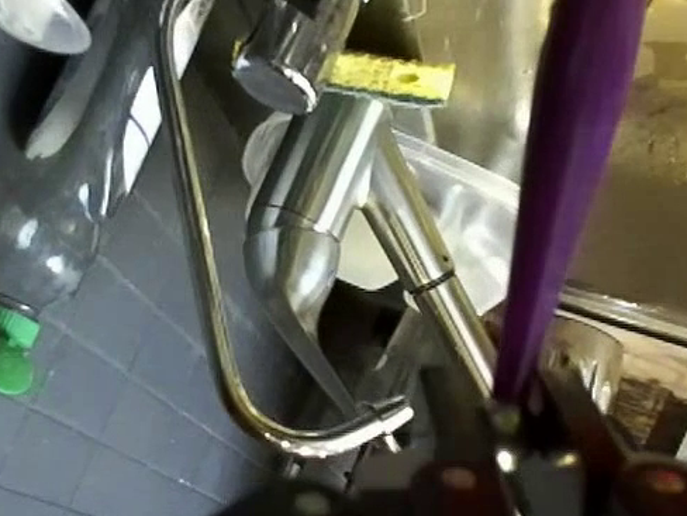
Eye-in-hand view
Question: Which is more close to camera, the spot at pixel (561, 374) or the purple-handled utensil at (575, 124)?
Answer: purple-handled utensil at (575, 124)

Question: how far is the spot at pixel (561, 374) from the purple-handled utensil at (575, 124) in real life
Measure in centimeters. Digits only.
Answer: 4.5

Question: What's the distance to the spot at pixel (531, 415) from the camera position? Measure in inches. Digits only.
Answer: 6.3

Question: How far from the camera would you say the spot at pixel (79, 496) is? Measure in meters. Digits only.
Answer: 0.685

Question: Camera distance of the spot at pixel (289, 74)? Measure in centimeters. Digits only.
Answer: 49.0

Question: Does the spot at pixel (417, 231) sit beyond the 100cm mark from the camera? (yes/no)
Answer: no

